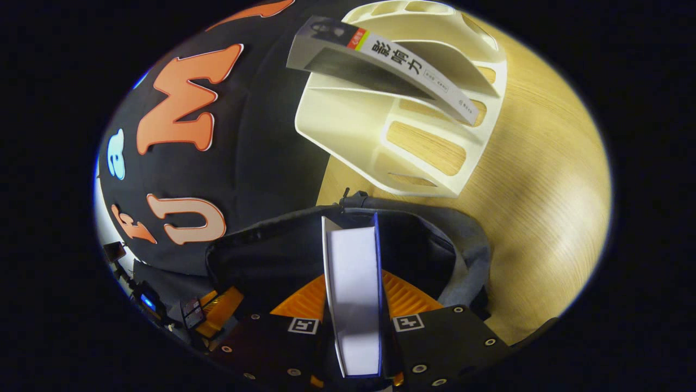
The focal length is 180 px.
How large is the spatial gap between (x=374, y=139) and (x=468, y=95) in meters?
0.208

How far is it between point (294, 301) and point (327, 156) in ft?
1.831

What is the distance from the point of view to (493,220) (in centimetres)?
16.9

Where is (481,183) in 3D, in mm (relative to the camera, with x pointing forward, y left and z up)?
(183, -178, 26)

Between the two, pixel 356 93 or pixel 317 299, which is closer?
pixel 317 299

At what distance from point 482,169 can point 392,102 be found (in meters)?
0.226

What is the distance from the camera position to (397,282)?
111mm

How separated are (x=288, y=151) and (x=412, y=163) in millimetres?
381

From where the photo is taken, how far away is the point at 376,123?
310 millimetres

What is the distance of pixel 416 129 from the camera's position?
266mm

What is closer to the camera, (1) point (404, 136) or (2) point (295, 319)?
(2) point (295, 319)

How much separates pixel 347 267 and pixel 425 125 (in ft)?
0.903

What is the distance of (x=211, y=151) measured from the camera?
349 mm

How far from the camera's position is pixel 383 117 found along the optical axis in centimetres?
30.6

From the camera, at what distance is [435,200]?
259 mm

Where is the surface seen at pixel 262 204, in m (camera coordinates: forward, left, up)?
(0.593, 0.325, -0.017)

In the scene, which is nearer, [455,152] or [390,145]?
[455,152]

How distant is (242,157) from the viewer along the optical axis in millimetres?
422

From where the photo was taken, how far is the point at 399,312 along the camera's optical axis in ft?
0.242

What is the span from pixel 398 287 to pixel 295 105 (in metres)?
0.504

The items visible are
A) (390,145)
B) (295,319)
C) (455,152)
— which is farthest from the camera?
(390,145)

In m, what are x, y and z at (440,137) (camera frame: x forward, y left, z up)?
(0.231, -0.144, 0.113)

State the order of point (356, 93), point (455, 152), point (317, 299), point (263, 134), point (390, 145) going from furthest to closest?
point (263, 134) → point (390, 145) → point (356, 93) → point (455, 152) → point (317, 299)
